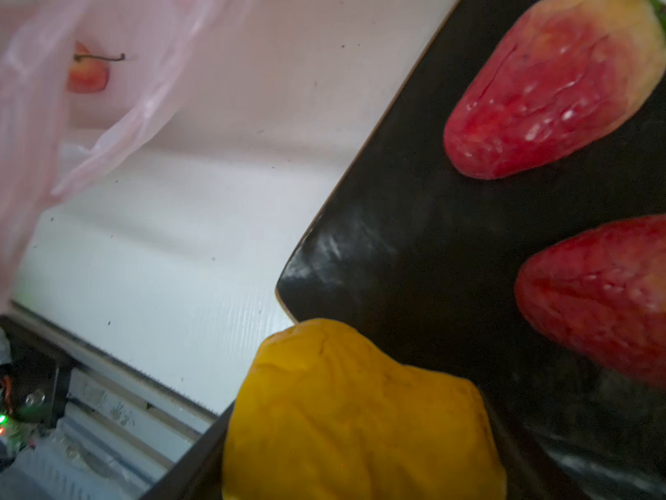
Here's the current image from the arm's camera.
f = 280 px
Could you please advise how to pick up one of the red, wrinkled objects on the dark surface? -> Please grip it gently around its widest part, since its glossy, tapered shape could slip.
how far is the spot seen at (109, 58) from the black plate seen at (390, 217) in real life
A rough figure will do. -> 29 centimeters.
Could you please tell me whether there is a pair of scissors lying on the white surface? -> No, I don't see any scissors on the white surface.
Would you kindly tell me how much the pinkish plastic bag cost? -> I'm sorry, but I can't tell the price of the bag from the photo.
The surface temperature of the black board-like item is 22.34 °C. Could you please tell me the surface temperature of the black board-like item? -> The surface temperature of the black board-like item is 22.34 °C.
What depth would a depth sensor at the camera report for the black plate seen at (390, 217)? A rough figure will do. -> 14 centimeters.
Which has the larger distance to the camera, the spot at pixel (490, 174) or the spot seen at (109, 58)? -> The spot seen at (109, 58).
